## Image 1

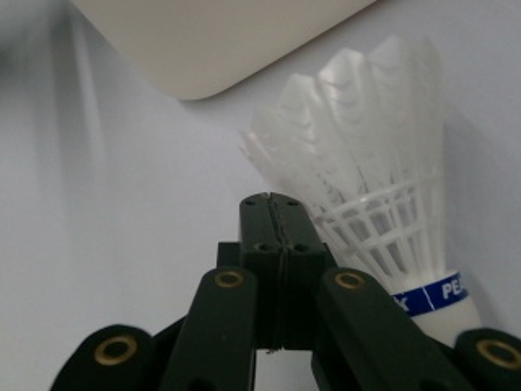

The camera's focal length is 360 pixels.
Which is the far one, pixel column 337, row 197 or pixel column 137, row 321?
pixel column 137, row 321
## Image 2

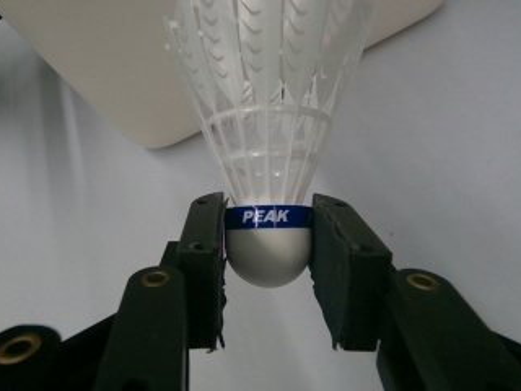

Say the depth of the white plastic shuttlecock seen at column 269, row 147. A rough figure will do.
87 mm
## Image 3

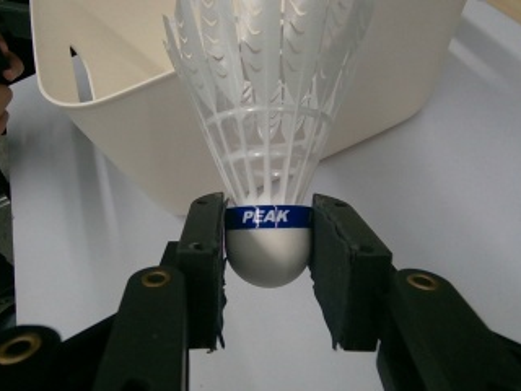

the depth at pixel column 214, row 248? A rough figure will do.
72 mm
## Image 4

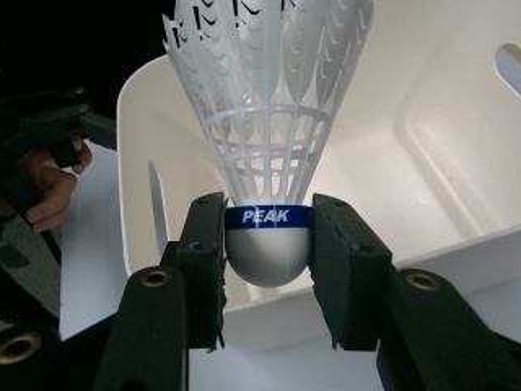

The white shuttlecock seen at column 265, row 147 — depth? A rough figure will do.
88 mm
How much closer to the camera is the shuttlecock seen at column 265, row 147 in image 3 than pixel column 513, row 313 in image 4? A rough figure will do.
176 mm
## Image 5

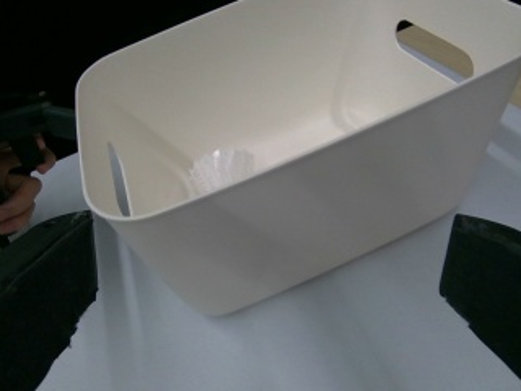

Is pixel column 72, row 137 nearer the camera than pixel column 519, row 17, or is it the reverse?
pixel column 519, row 17
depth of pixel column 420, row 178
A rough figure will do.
224 mm
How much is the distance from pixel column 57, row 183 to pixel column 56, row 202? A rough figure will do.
33 mm
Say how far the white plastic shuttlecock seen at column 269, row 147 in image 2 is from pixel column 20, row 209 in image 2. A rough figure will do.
244 mm
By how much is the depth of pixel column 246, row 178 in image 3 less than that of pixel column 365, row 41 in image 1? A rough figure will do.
70 mm
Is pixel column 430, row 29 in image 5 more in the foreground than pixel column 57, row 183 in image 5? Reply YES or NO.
YES
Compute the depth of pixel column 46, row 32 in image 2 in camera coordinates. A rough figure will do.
144 mm
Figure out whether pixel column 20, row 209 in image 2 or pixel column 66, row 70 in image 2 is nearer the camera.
pixel column 66, row 70 in image 2
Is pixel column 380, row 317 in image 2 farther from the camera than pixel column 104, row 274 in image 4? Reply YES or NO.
NO
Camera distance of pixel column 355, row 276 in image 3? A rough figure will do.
72 mm
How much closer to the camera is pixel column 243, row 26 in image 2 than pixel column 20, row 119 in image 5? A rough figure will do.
172 mm
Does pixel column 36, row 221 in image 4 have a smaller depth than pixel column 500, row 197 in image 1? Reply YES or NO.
NO
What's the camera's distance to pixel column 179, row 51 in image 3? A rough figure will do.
90 mm
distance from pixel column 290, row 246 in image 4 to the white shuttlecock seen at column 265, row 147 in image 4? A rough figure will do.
26 mm
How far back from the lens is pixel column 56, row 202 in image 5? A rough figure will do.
384 mm
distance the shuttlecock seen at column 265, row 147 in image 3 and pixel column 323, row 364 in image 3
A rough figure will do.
188 mm
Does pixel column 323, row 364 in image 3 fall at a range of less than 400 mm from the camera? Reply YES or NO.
YES
